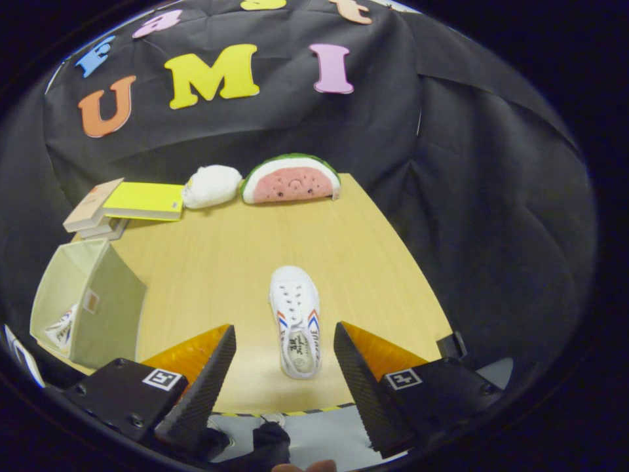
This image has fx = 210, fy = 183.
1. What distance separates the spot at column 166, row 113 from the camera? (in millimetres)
508 mm
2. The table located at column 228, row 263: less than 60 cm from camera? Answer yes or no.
yes
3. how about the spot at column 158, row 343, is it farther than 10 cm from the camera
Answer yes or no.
yes
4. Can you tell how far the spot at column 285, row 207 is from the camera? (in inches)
22.8 in
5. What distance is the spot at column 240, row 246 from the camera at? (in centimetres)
45.4 cm
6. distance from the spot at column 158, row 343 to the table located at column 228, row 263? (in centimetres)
24.2 cm
